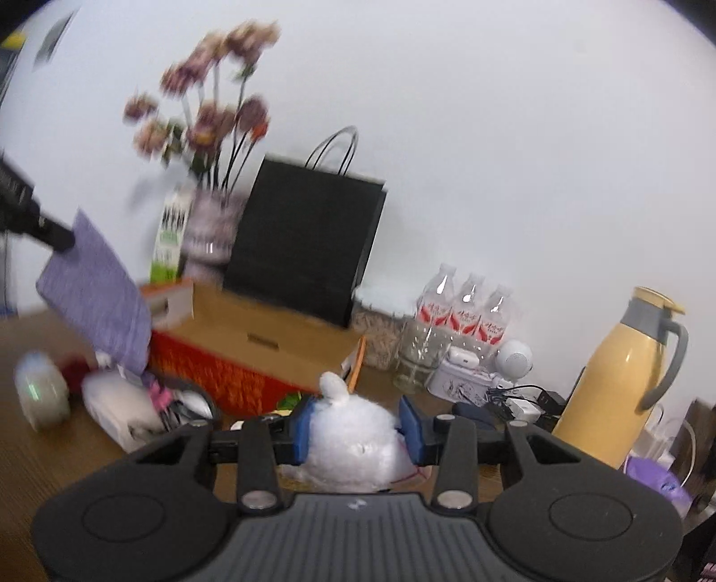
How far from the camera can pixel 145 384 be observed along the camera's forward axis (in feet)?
0.846

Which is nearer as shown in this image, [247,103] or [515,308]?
[247,103]

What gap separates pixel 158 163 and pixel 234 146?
372 millimetres

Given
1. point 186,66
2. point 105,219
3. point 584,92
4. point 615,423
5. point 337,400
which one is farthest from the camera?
point 105,219

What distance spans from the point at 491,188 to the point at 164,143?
2.163 feet

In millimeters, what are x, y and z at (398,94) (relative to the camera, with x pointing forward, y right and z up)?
(574, 81, 477)

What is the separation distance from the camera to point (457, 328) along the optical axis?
0.615 meters

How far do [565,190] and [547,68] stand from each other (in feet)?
1.002

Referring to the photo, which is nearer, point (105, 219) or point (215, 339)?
point (215, 339)

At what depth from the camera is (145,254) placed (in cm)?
76.1

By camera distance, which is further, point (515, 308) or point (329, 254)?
point (515, 308)

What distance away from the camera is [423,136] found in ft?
1.936

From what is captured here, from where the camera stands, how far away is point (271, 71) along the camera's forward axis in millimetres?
597

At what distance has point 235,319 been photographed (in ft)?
1.801

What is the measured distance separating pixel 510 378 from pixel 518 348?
0.064 m

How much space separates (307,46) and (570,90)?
0.611m

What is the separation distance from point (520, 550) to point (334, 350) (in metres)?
0.509

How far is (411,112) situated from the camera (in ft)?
1.904

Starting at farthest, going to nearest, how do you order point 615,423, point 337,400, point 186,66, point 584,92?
1. point 584,92
2. point 186,66
3. point 615,423
4. point 337,400

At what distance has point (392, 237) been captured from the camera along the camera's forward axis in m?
0.651

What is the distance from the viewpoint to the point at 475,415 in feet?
1.561

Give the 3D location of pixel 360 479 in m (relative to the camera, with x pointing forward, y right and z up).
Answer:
(0.115, 0.000, -0.058)

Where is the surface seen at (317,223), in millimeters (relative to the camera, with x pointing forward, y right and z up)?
(562, -74, 173)
